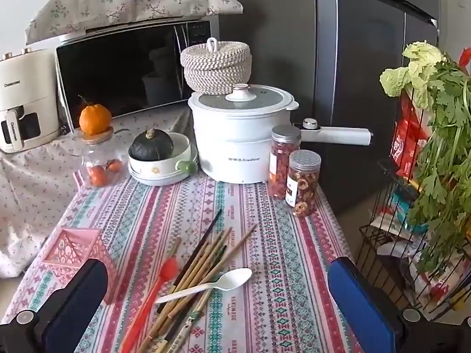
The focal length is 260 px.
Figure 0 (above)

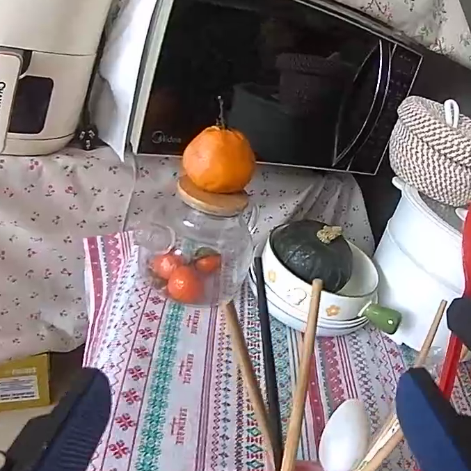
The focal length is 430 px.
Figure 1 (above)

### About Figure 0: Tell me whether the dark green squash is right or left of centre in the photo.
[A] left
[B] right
[A] left

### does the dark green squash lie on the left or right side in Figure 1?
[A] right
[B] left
[A] right

